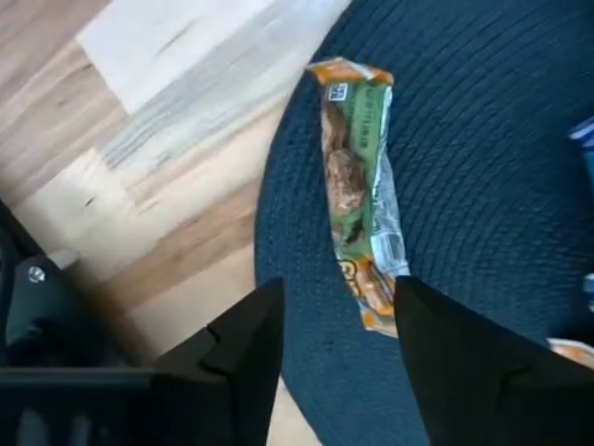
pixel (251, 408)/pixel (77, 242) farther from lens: Pixel (77, 242)
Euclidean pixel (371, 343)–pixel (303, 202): 0.09 metres
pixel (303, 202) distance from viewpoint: 0.20 metres
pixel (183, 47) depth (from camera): 0.20 metres
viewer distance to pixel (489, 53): 0.16 metres
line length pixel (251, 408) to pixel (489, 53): 0.16 metres
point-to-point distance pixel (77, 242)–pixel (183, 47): 0.14 metres
